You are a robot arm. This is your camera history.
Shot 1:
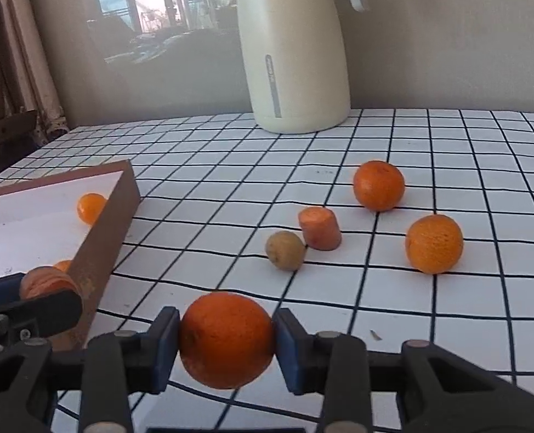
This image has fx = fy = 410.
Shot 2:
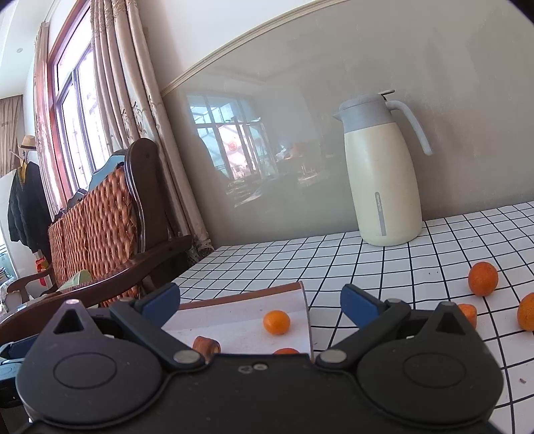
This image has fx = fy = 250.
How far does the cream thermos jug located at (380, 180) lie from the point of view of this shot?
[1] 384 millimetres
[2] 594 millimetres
1
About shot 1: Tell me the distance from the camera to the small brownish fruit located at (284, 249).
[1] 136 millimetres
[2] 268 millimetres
2
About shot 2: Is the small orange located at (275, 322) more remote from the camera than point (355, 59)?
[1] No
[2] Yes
1
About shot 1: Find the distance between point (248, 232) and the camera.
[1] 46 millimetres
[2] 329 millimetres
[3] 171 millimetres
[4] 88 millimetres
2
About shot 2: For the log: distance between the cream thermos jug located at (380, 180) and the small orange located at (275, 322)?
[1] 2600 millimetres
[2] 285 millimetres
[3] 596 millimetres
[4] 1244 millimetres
2
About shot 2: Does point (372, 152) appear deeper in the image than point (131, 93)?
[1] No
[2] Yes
1
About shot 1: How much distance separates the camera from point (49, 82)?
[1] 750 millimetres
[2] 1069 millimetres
1
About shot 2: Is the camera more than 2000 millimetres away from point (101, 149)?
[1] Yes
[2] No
2
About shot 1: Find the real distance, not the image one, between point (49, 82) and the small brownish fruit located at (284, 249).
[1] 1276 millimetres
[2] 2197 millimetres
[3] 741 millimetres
3
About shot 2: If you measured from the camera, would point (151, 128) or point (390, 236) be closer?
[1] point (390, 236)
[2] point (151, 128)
1
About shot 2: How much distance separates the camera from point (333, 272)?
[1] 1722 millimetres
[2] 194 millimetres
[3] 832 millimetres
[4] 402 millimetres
4
